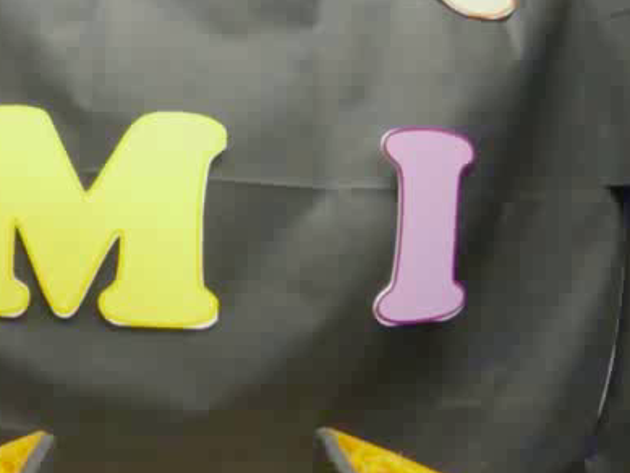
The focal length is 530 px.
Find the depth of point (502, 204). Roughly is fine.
~916 millimeters

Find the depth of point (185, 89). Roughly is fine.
~773 millimeters

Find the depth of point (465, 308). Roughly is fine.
~851 millimeters

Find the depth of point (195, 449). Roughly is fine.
~674 millimeters

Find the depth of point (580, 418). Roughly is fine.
~886 millimeters

